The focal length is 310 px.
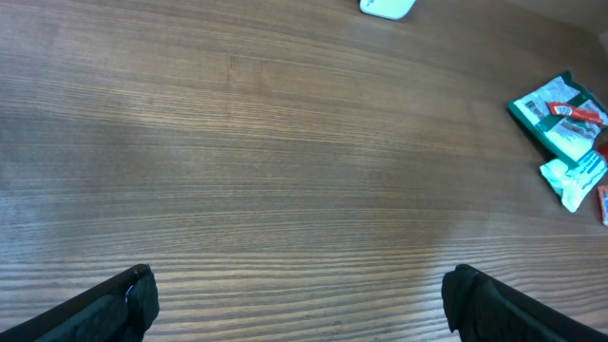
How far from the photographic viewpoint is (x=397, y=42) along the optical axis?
1.561 ft

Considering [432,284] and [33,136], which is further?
[432,284]

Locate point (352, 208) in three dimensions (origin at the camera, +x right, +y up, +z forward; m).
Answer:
(0.053, -0.041, 0.341)

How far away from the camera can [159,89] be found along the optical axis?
12.07 inches

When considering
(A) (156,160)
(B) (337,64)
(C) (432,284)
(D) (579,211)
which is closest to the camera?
(A) (156,160)

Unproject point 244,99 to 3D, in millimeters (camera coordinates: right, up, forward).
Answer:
(-66, 80, 339)

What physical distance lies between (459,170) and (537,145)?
0.207m

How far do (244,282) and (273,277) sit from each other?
2.7 centimetres

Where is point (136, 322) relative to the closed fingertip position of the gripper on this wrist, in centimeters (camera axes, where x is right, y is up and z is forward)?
(-4.6, -0.8, -1.0)

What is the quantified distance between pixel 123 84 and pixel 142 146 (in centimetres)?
6.9

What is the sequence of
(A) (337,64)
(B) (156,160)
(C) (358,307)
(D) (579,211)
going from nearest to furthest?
(B) (156,160) < (C) (358,307) < (A) (337,64) < (D) (579,211)

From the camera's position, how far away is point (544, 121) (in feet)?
1.654

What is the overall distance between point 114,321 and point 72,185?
22.7cm

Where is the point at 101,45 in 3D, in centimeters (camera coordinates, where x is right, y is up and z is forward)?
(-20.1, 12.5, 30.1)

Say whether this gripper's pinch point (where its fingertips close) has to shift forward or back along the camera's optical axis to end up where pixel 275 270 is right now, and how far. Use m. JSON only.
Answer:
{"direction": "forward", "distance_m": 0.192}

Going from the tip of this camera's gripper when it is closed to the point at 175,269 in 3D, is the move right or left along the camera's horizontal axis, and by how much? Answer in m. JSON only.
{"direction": "left", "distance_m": 0.107}

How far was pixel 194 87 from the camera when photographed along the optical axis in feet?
1.055

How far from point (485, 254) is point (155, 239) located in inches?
15.10

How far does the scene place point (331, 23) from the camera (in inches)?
17.12

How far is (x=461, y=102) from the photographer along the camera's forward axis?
0.481m

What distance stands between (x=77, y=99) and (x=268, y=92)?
183 millimetres

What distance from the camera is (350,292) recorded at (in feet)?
1.004

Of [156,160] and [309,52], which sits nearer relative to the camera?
[156,160]

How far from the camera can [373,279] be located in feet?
1.051

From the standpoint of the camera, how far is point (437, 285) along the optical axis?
0.346m

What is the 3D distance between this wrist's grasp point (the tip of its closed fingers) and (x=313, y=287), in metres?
0.213
